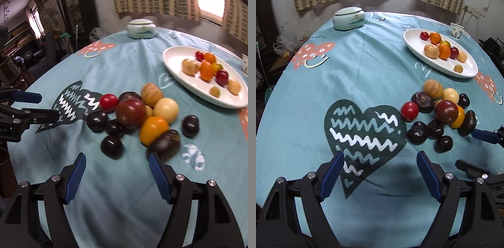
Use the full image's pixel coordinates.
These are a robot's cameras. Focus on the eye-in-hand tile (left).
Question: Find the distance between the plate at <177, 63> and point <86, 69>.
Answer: 25.2 centimeters

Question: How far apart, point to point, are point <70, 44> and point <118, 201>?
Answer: 205.4 centimeters

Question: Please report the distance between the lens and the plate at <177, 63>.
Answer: 25.9 centimeters

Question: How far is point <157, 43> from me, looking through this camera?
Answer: 35.8 centimeters

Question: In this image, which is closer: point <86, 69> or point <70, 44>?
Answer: point <86, 69>

